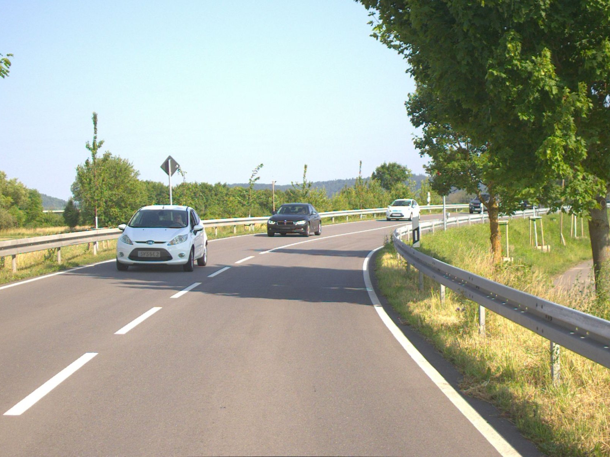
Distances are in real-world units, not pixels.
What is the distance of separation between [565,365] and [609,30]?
28.2ft

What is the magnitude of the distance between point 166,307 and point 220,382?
7.94 m

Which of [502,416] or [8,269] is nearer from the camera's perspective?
[502,416]

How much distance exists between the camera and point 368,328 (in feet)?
53.5

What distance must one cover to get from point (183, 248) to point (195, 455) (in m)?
21.4

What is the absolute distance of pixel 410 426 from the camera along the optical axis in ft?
30.1

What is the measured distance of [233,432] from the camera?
8.81 m

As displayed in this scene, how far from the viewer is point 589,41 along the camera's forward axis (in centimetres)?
1905

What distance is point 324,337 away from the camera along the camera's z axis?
15113 millimetres

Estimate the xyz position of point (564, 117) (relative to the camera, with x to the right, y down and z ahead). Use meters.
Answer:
(3.57, -1.51, 18.05)

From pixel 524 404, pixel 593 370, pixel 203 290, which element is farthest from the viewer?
pixel 203 290

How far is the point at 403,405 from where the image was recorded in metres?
10.1

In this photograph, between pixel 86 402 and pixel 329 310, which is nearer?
pixel 86 402

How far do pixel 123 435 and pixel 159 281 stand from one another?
1655 centimetres

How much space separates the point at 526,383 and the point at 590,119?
9.90 metres

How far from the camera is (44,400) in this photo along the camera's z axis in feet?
33.3

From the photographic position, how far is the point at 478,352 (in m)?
12.8

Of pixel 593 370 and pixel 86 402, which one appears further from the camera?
pixel 593 370

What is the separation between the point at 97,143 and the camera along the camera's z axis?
152ft

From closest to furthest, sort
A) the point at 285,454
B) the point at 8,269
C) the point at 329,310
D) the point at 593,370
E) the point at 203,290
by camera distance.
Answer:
the point at 285,454, the point at 593,370, the point at 329,310, the point at 203,290, the point at 8,269

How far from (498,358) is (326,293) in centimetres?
1041

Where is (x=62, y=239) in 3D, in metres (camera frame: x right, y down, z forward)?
(-5.65, 0.26, 30.37)

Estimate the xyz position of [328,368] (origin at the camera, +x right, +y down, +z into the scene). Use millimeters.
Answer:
(223, 1316, 12310)
